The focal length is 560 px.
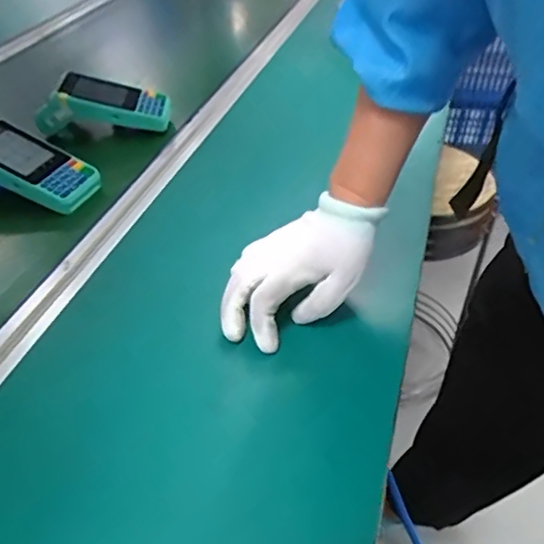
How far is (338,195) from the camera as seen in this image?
0.49m

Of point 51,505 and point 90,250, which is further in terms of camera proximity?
point 90,250

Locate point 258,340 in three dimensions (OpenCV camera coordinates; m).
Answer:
(-0.012, 0.056, 0.445)

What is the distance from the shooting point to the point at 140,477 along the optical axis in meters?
0.40

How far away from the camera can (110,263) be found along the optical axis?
21.78 inches

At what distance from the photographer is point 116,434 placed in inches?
16.27

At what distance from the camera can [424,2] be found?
404mm

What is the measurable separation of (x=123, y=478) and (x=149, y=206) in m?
0.33

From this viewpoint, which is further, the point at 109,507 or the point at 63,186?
the point at 63,186

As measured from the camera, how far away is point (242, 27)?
1.84 metres

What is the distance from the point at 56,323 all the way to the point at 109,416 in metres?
0.11

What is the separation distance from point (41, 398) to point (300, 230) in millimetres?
256

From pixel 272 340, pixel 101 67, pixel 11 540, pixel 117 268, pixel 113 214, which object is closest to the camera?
pixel 11 540

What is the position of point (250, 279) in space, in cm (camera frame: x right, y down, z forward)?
(-1.9, 0.8, 46.2)

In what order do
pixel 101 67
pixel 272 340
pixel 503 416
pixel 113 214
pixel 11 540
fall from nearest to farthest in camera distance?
pixel 11 540, pixel 272 340, pixel 113 214, pixel 503 416, pixel 101 67

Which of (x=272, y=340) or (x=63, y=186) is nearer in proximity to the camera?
(x=272, y=340)

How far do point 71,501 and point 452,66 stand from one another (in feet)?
1.38

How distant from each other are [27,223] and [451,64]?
446mm

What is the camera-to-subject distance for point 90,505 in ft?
1.23

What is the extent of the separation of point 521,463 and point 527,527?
11.9 cm

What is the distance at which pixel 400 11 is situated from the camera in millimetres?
406

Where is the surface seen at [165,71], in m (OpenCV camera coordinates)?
(-0.295, -0.544, 1.538)

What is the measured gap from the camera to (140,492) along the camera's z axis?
1.276 feet
